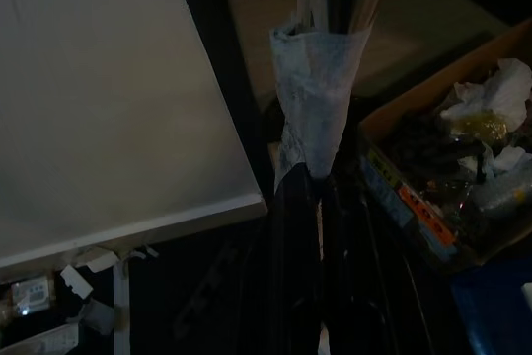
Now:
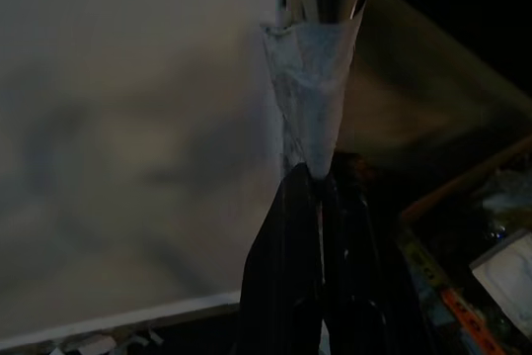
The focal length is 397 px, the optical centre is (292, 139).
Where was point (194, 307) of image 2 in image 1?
[180, 219]
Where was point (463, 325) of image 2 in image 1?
[418, 217]
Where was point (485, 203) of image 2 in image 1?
[443, 112]
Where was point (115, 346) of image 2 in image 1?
[118, 260]
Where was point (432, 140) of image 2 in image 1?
[400, 66]
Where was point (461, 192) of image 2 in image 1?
[421, 105]
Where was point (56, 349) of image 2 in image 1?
[68, 266]
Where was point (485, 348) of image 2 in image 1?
[436, 232]
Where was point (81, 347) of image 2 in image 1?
[88, 262]
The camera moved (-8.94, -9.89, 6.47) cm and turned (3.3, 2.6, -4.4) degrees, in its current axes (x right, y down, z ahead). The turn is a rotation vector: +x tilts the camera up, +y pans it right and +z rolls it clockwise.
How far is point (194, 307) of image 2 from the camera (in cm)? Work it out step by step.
Same point in image 1: (180, 219)
Lens distortion: small
Without the rotation = (180, 219) rotated by (-3.3, -2.6, 4.4) degrees = (152, 235)
Shift in y = 235 − 307 = -72 px
Pixels from centre = 235 − 139 = 96 px
Depth = (focal length × move down − pixels from centre × move ahead) ÷ shift = (397 × (-9.89) − 96 × 6.47) ÷ (-72) = (-3926.33 − 621.12) ÷ (-72) = -4547.45 ÷ (-72) = 63.2 cm
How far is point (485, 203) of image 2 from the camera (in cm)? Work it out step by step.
Same point in image 1: (443, 112)
Lens distortion: small
Without the rotation = (443, 112) rotated by (-3.3, -2.6, 4.4) degrees = (423, 146)
Shift in x = 423 − 485 = -62 px
Pixels from centre = 423 − 292 = 131 px
Depth = (focal length × move right − pixels from centre × move ahead) ÷ shift = (397 × (-8.94) − 131 × 6.47) ÷ (-62) = (-3549.18 − 847.57) ÷ (-62) = -4396.75 ÷ (-62) = 70.9 cm
